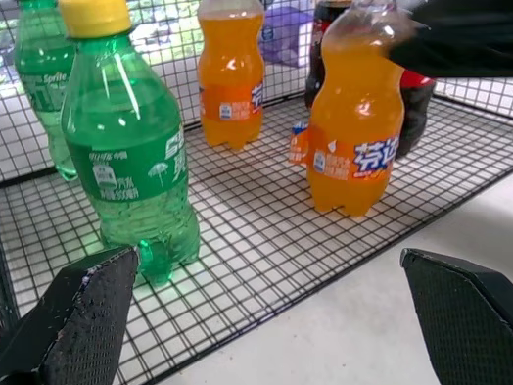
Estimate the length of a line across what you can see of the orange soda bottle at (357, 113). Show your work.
Real size ≈ 6.3 cm
Opposite edges: (311, 105), (403, 122)
Apparent size = √((403 − 311)² + (122 − 105)²) = 94 px
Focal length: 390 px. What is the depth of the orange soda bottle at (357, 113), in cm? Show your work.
Depth = focal length × real size ÷ apparent size = 390 × 6.3 ÷ 94 = 26.1 cm
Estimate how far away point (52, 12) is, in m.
0.294
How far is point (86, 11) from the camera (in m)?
0.166
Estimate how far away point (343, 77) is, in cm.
24.5
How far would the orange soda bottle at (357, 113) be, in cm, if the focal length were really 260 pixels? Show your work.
Depth = focal length × real size ÷ apparent size = 260 × 6.3 ÷ 94 = 17.4 cm
